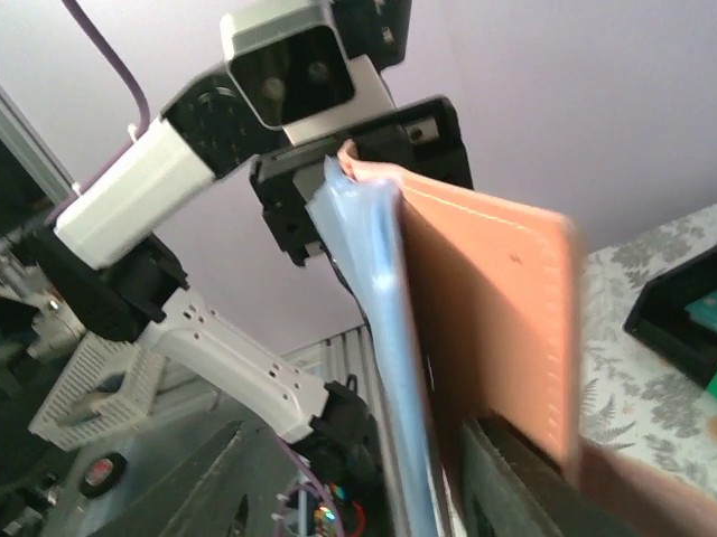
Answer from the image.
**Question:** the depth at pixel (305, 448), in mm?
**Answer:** 515 mm

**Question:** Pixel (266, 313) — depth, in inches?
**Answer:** 32.7 in

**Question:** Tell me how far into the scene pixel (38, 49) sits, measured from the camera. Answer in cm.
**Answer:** 59.8 cm

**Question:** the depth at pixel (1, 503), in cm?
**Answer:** 152.7 cm

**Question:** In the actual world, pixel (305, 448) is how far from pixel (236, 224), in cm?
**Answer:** 36.9 cm

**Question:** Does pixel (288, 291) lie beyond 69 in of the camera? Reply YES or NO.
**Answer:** NO

